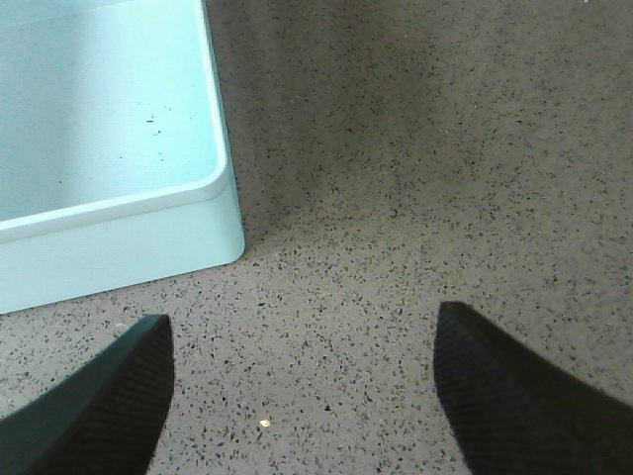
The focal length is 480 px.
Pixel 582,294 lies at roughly 29 cm from the camera.
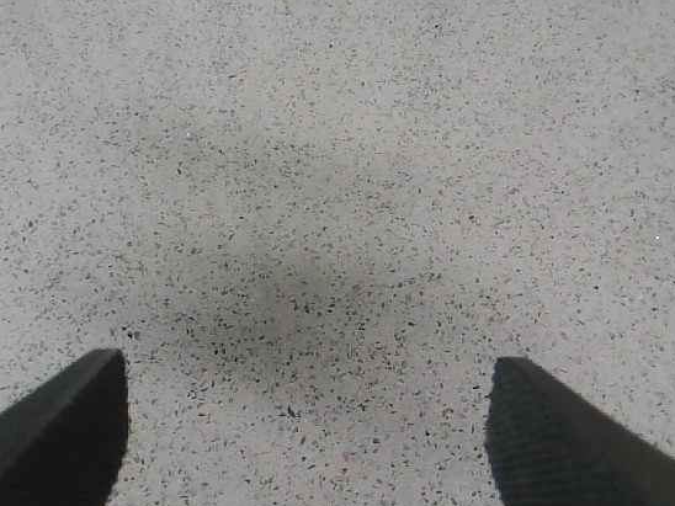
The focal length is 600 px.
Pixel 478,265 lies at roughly 31 cm from the camera.
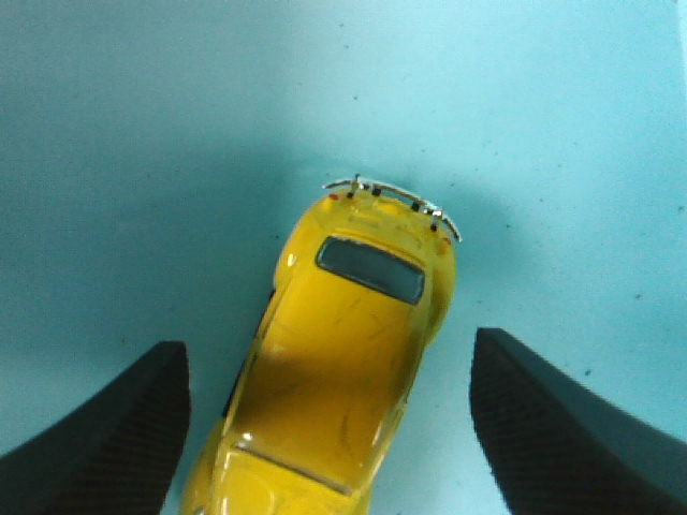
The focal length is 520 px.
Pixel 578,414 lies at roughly 8 cm from the camera.
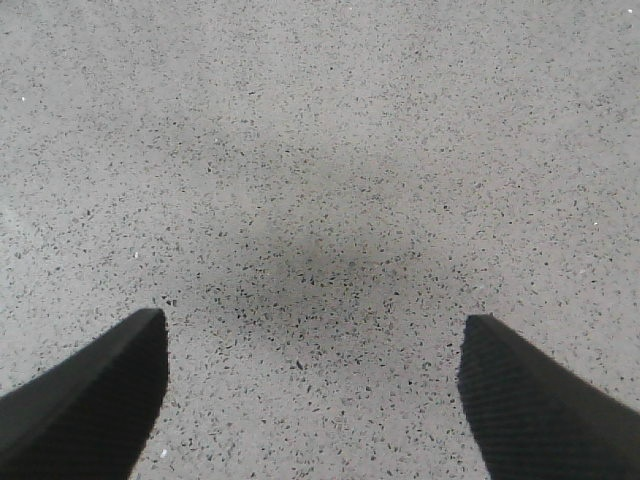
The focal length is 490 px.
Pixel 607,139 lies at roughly 35 cm from the camera.
